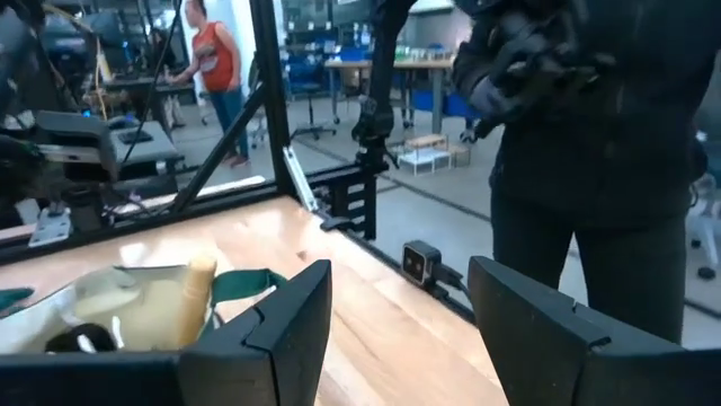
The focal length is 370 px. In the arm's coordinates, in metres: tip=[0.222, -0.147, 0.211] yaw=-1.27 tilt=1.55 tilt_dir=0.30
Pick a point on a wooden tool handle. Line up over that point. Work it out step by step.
Wooden tool handle: pixel (204, 264)
Spot straight below the gripper: below the image
Error right in the image ≈ -0.115 m
Error up in the image ≈ 0.107 m
Image right, in the arm's axes = (cos(yaw), sin(yaw)) = (cos(-1.27), sin(-1.27)) = (0.296, -0.955)
Image up, in the arm's axes = (-sin(yaw), cos(yaw)) = (0.955, 0.296)
Move = error right × image right + error up × image up = -0.115 × (0.296, -0.955) + 0.107 × (0.955, 0.296) = (0.068, 0.141) m
Target = tip + move = (0.222, -0.147) + (0.068, 0.141) = (0.290, -0.006) m
Distance to move = √(0.068² + 0.141²) = 0.157 m
Lined up before the move (within 0.02 m)? 0.157 ≥ 0.02, so no
